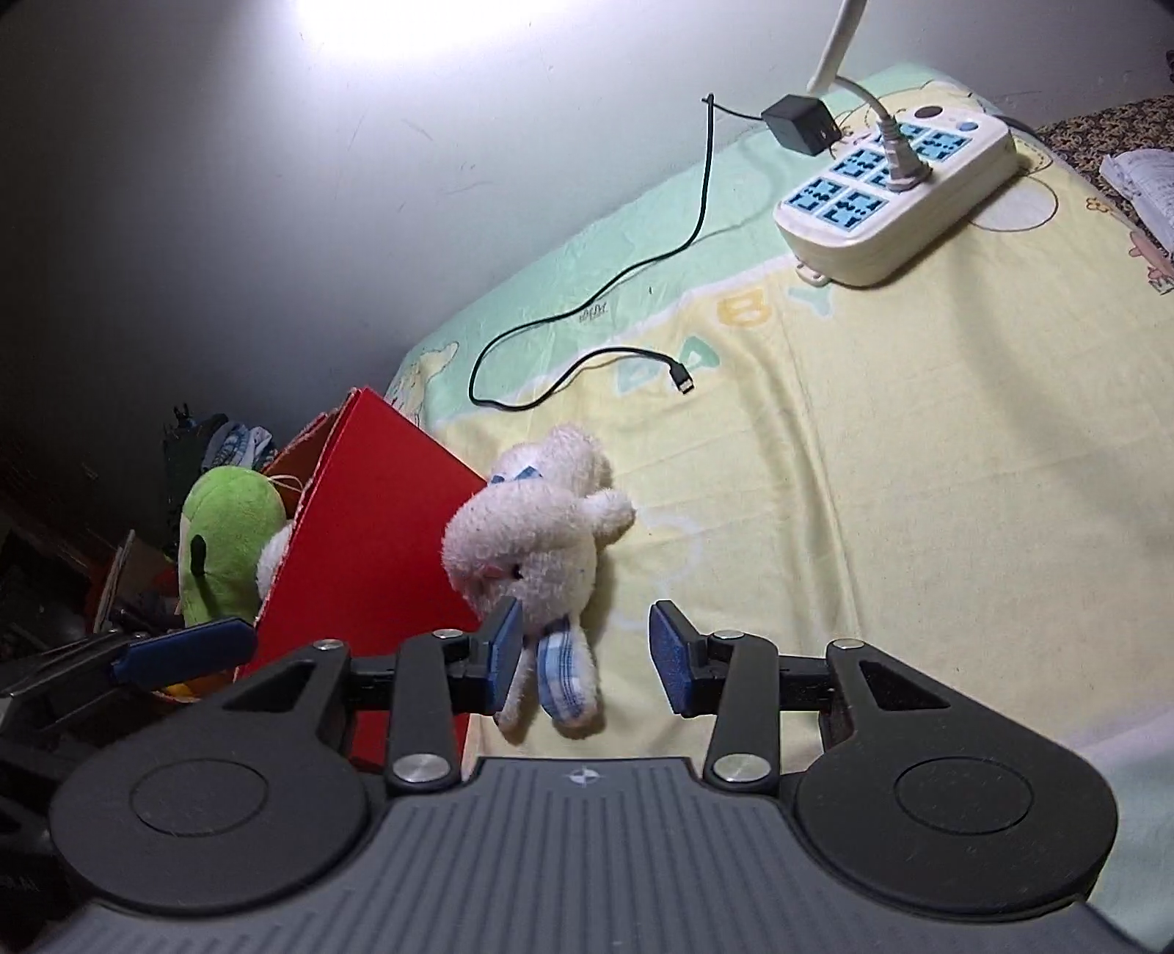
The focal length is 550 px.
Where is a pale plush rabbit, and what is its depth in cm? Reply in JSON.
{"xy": [527, 538], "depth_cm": 24.2}
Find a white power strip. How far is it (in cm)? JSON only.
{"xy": [850, 230], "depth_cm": 25.0}
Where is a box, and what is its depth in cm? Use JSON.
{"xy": [360, 574], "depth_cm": 25.8}
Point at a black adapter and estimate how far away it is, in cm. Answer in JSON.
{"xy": [800, 124], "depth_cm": 35.7}
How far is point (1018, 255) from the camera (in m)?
0.20
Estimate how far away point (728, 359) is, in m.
0.30
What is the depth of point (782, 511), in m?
0.23
